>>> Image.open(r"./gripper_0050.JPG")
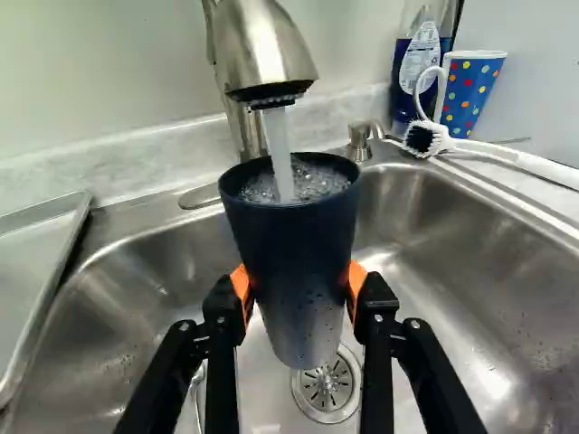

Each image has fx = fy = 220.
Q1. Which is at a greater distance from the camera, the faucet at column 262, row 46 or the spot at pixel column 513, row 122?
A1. The spot at pixel column 513, row 122

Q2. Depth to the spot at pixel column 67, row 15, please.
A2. 247 millimetres

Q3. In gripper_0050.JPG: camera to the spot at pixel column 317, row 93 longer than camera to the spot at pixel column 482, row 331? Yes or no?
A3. Yes

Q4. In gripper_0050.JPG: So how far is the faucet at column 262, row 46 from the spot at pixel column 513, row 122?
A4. 457 millimetres

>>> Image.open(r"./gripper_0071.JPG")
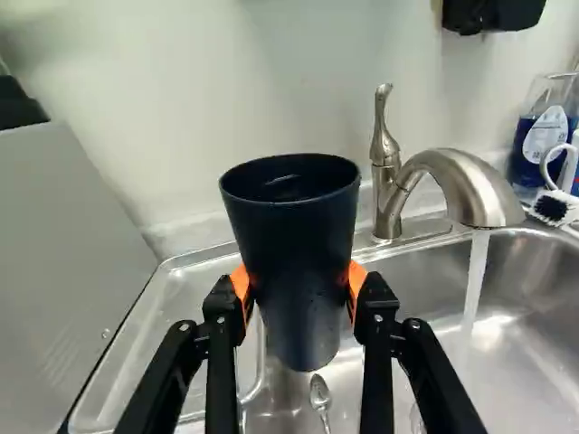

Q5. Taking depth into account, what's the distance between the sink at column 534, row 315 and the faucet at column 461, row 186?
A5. 443 millimetres

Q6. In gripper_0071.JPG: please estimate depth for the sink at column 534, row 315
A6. 405 millimetres

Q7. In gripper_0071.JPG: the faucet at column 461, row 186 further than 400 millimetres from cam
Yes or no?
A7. No

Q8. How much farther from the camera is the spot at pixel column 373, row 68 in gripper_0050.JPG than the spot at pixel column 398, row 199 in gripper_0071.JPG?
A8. 85 millimetres

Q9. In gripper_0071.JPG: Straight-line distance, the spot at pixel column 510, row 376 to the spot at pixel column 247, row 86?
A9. 679 millimetres

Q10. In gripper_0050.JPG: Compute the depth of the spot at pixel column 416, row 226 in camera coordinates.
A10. 401 millimetres

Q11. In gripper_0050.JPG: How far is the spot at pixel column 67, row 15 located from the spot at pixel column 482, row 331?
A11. 713 millimetres

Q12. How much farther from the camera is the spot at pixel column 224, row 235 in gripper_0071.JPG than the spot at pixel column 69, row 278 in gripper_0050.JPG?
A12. 249 millimetres

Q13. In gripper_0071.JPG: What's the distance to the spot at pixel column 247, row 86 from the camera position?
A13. 376 millimetres

